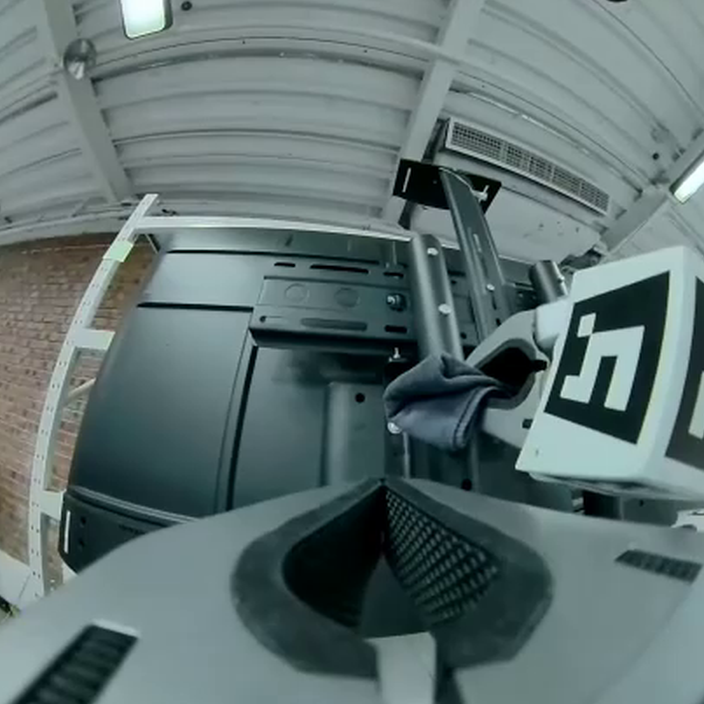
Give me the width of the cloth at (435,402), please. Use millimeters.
61 mm
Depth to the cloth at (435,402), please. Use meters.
0.19 m
